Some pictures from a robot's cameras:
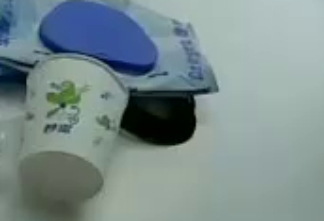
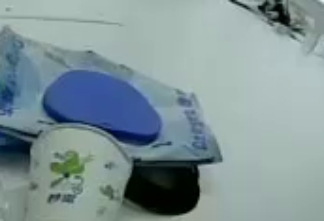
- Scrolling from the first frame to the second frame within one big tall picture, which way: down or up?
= up
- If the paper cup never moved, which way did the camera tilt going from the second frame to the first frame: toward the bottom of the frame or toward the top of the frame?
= toward the bottom of the frame
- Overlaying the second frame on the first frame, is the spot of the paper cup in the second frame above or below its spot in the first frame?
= below
